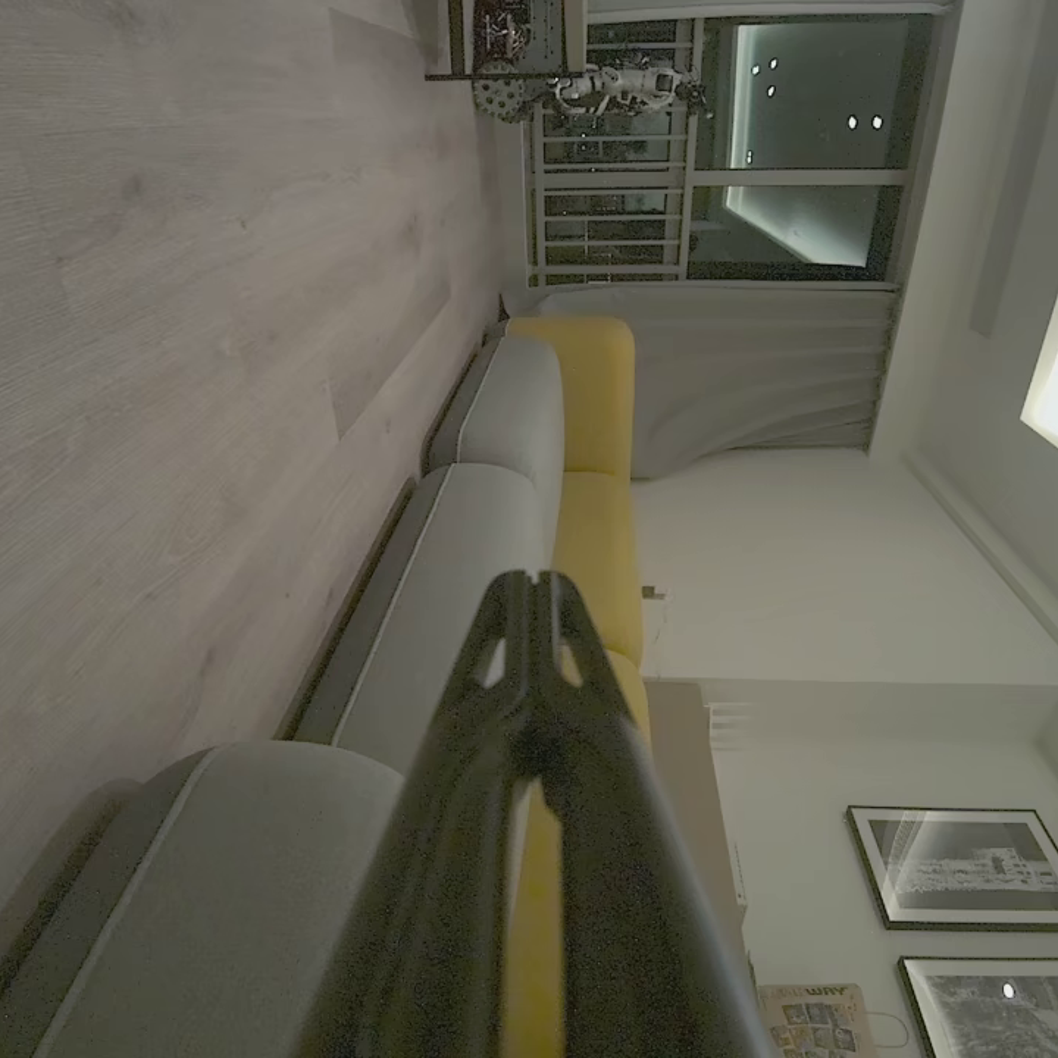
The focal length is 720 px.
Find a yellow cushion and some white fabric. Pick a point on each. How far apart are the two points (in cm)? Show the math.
Yellow cushion: at (591, 340), depth: about 309.0 cm
White fabric: at (761, 354), depth: about 397.3 cm
Offset across the image: about 100.3 cm
Depth offset = 397.3 - 309.0 = 88.3 cm
Total distance = sqrt(offset across the image^2 + depth offset^2) = sqrt(100.3^2 + 88.3^2) = 133.6 cm
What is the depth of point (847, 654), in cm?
270.7
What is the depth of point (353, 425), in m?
1.51
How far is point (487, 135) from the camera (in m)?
3.23
